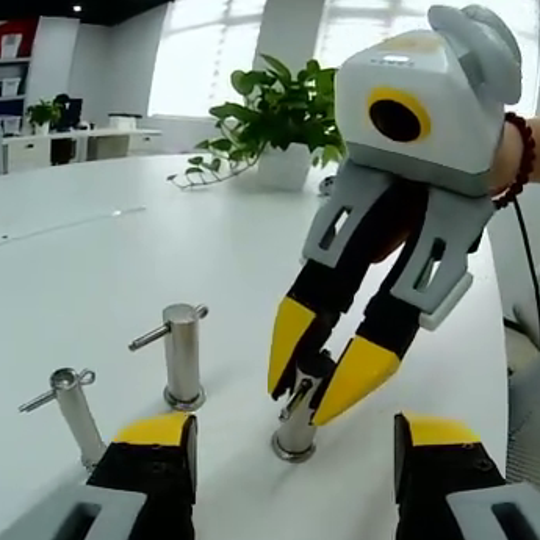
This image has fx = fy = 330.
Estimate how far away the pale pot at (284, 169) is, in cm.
84.1
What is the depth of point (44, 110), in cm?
222.9
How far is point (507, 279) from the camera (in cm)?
197.0
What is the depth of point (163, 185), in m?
0.71
